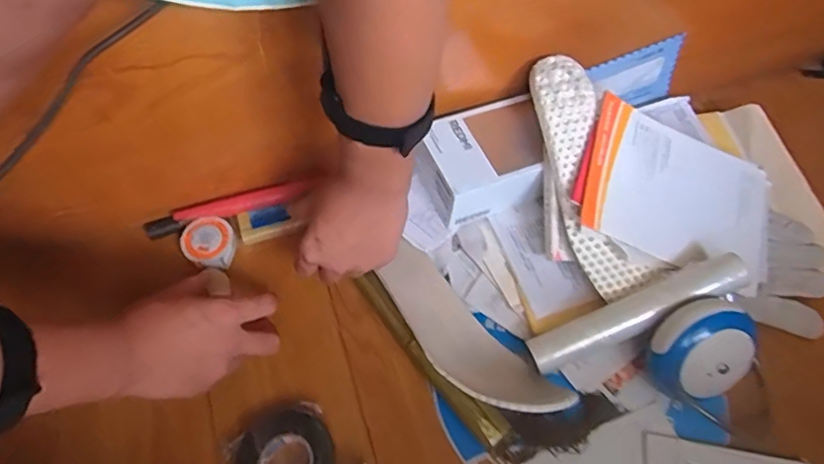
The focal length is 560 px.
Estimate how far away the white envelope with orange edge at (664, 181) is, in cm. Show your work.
Edges: (590, 158), (766, 244)
Real size ≈ 19.2 cm
Apparent size = √((766 - 590)² + (244 - 158)²) = 196 px
Depth = focal length × real size / apparent size = 560 × 19.2 / 196 = 54.9 cm
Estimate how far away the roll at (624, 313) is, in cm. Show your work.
Edges: (534, 359), (744, 263)
Real size ≈ 21.3 cm
Apparent size = √((744 - 534)² + (359 - 263)²) = 231 px
Depth = focal length × real size / apparent size = 560 × 21.3 / 231 = 51.6 cm
